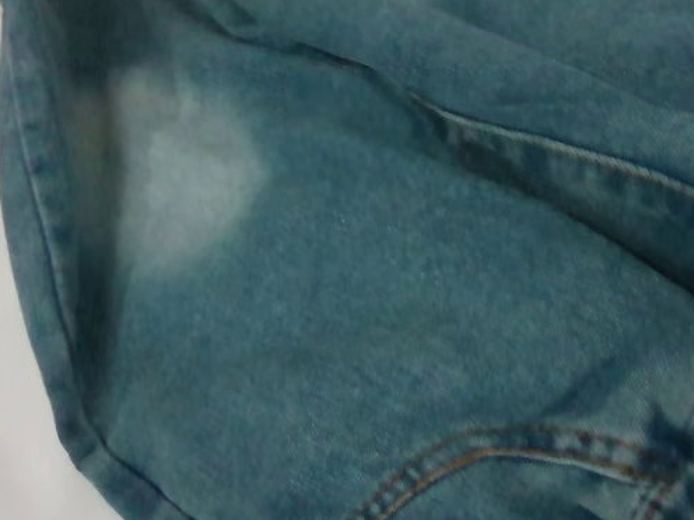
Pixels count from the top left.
Q1. camera to pixel column 126, row 361 distance pls
A rough figure will do.
A1. About 13 in.

Q2. camera to pixel column 304, row 181 distance pls
A rough figure will do.
A2. About 13 in.

Q3. camera to pixel column 322, row 164 distance pls
A rough figure will do.
A3. About 13 in.

Q4. camera to pixel column 244, row 420 distance pls
A rough figure will do.
A4. About 12 in.

Q5. camera to pixel column 266, row 403 distance pls
A rough figure will do.
A5. About 12 in.

Q6. camera to pixel column 109, row 253 distance pls
A rough figure will do.
A6. About 14 in.

Q7. Please report the distance between the lens and pixel column 496, row 357. A rough figure will do.
A7. About 10 in.

Q8. Tell me the distance between pixel column 266, row 403 and pixel column 322, row 164. A rough figure will do.
A8. About 4 in.

